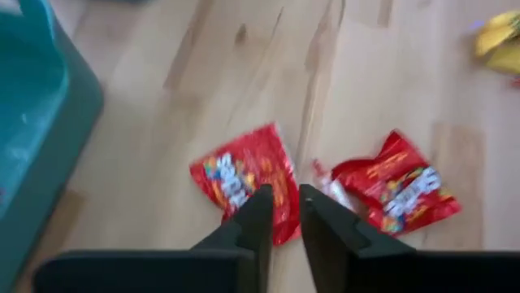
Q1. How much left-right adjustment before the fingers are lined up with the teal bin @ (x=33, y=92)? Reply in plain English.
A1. Approximately 7.6 inches left.

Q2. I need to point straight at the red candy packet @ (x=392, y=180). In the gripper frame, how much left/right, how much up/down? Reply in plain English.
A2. In the gripper's frame, pointing the fingers straight at the red candy packet @ (x=392, y=180) calls for a shift of 3.1 inches right and 1.0 inches down.

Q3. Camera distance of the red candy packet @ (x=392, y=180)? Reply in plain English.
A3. Somewhere near 7.1 inches.

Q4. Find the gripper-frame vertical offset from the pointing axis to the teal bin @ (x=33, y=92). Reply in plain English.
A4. The up/down move of the end effector in its own frame that lines it up with the teal bin @ (x=33, y=92) is 1.1 inches up.

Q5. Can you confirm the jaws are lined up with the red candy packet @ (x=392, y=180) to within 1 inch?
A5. no

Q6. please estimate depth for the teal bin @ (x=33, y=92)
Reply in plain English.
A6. The teal bin @ (x=33, y=92) sits about 8.2 inches away.

